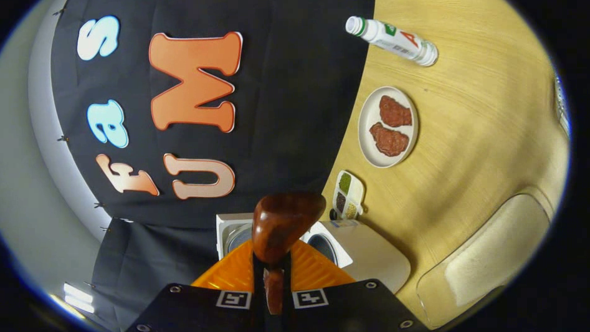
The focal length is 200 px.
Straight-line distance, the wooden spoon at (283, 224) to the small seasoning dish at (347, 193): 60.3 cm.
Straight-line distance, the bottle at (392, 40) to the cooker at (342, 249): 43.8 cm.
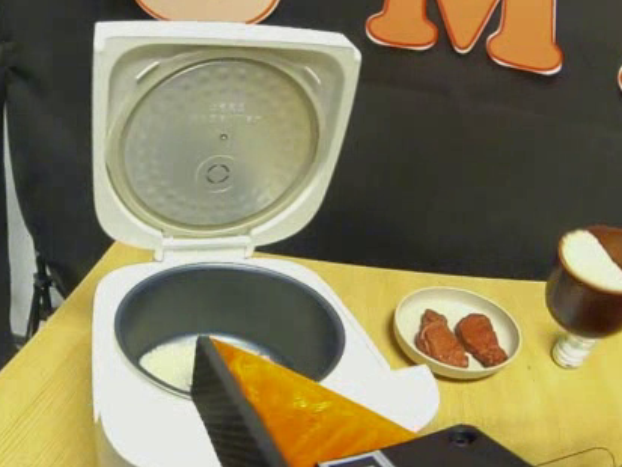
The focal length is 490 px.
Straight-line distance, the plate at (455, 309) to point (83, 235): 82.4 cm.
Straight-line distance, the dark pot at (228, 317) to the white rice cooker at (167, 452): 27.7 cm.
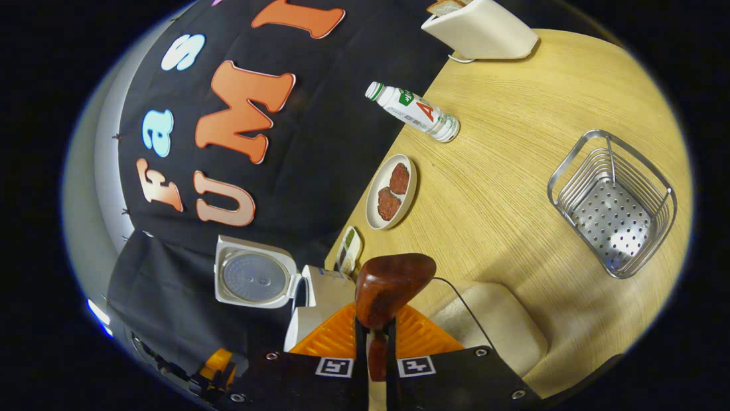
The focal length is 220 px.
Straight-line distance, point (364, 281) to the dark brown wooden spoon at (391, 285): 1.2 cm.
Straight-line distance, point (511, 186) to point (230, 262): 63.0 cm.
